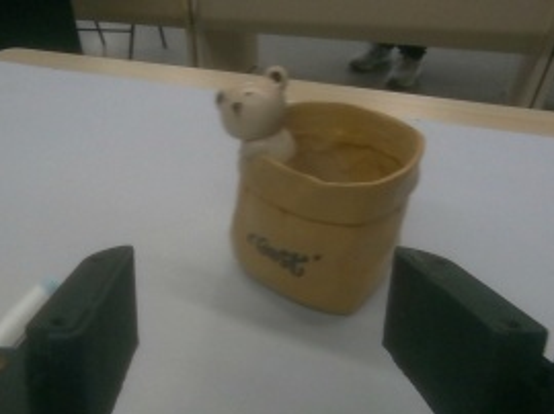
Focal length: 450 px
Suppose the camera faces due south. Is the white pen at pixel (x=5, y=335) on the west or east side of the tan cup at pixel (x=319, y=212)? Answer in JSON. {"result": "east"}
Which way, left or right in the camera view, would the tan cup at pixel (x=319, y=212) need to slide to close the horizontal gap with the white pen at pixel (x=5, y=335)? Answer in JSON. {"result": "left"}
